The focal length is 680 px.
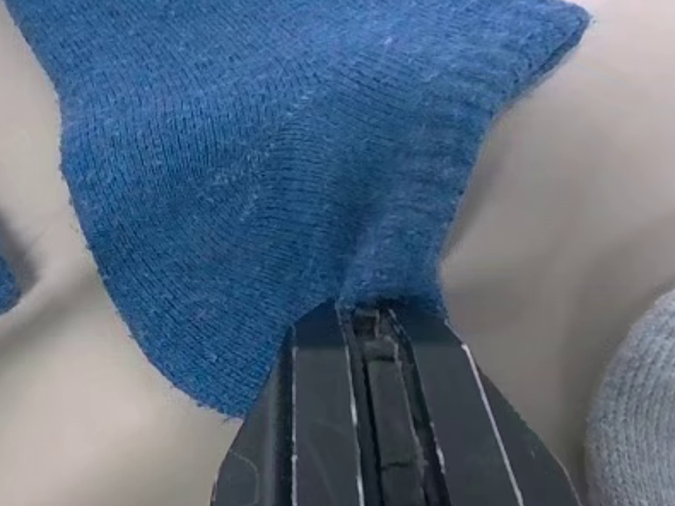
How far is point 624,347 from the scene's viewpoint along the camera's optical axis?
101 mm

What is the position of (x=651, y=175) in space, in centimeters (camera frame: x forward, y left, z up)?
(11.3, -5.1, 1.3)

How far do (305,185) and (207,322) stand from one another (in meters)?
0.02

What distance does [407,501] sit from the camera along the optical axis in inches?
2.38

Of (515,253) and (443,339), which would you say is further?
(515,253)

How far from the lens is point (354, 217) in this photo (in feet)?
0.32

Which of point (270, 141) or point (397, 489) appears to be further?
point (270, 141)

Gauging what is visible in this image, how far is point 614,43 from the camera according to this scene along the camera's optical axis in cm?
12.3

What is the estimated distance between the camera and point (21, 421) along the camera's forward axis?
4.08 inches

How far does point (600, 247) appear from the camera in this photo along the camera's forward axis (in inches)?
4.26

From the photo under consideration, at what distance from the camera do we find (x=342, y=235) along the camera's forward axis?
96mm

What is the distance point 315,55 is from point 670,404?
7.2 centimetres

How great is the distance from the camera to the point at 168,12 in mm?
116

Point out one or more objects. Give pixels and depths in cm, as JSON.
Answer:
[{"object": "ribbed cuff", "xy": [417, 205], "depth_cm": 9.4}]

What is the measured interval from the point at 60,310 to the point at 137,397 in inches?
0.82

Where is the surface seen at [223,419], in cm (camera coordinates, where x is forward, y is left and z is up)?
(9.8, 1.7, -2.4)
